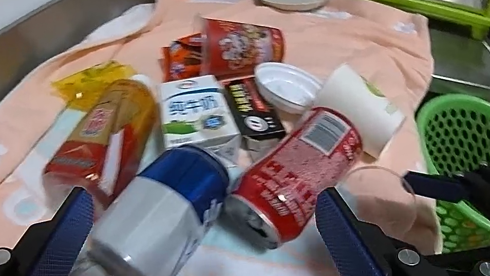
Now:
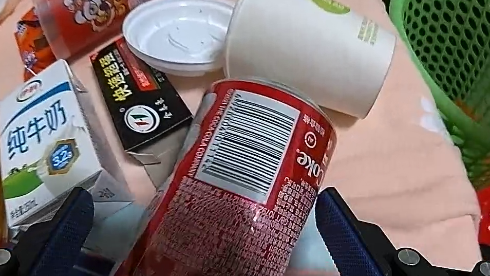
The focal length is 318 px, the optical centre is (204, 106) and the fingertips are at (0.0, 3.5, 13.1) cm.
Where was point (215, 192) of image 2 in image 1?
[307, 145]
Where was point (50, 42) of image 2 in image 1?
[203, 62]
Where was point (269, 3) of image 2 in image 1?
[344, 84]
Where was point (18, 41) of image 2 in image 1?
[168, 54]
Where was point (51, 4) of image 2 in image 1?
[210, 40]
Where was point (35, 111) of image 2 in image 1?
[192, 96]
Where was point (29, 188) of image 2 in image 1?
[186, 132]
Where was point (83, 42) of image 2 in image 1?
[222, 72]
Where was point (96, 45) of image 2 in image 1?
[229, 76]
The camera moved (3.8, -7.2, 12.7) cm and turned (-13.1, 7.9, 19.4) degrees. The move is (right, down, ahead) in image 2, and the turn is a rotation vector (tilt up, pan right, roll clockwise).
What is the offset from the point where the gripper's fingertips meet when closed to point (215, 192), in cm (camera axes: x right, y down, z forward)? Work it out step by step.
Same point in image 1: (307, 145)
Lens distortion: small
With the camera's turn undone = (307, 145) rotated by (13.1, -7.9, -19.4) degrees = (256, 45)
Parallax in y = 45 - 192 = -147 px
Pixels from centre = 45 - 106 = -61 px
Depth = (focal length * move down - pixels from centre * move ahead) / parallax = (318 * (-7.2) - (-61) * 12.7) / (-147) = (-2289.6 - (-774.7)) / (-147) = -1514.9 / (-147) = 10.3 cm
Right of the camera = (x - centre x) * depth / focal length = (215 - 204) * 10.3 / 318 = 0.4 cm
Down from the camera = (y - centre y) * depth / focal length = (192 - 106) * 10.3 / 318 = 2.8 cm
From the fingertips = (right, down, depth) - fingertips = (0.4, 2.8, 10.3) - (0.0, 3.5, 13.1) = (0.4, -0.7, -2.8) cm
Between the fingers? maybe
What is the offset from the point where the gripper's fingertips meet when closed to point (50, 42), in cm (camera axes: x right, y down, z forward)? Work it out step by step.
Same point in image 1: (203, 62)
Lens distortion: too large to triangulate
Depth ~ 22.1 cm
Right of the camera ~ -11.9 cm
Down from the camera ~ -4.9 cm
From the fingertips = (right, down, depth) - fingertips = (-11.9, -4.9, 22.1) - (0.0, 3.5, 13.1) = (-11.9, -8.4, 9.0) cm
Between the fingers? no
